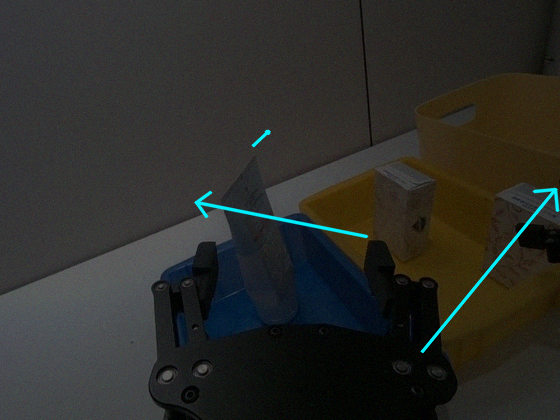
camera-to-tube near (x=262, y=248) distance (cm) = 28.3
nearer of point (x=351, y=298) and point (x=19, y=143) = point (x=351, y=298)
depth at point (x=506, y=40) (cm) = 64.9
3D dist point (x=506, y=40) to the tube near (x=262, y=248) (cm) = 67.6
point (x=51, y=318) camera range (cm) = 41.7
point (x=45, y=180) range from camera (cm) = 44.0
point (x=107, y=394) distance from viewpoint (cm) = 32.6
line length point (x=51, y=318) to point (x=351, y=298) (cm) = 36.2
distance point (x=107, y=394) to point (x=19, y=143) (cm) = 30.7
